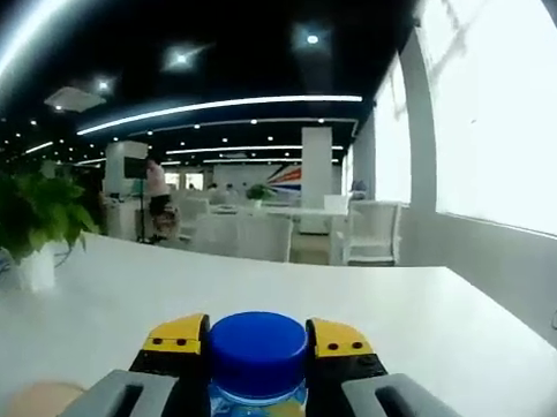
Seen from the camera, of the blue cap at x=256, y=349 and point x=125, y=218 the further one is point x=125, y=218.
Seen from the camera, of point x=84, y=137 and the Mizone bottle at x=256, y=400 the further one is point x=84, y=137.
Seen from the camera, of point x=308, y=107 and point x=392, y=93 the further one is point x=308, y=107.
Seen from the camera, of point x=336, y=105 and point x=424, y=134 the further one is point x=336, y=105.
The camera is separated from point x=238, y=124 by 4.78 metres.
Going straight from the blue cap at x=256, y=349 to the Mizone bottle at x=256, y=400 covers 0.02 metres.
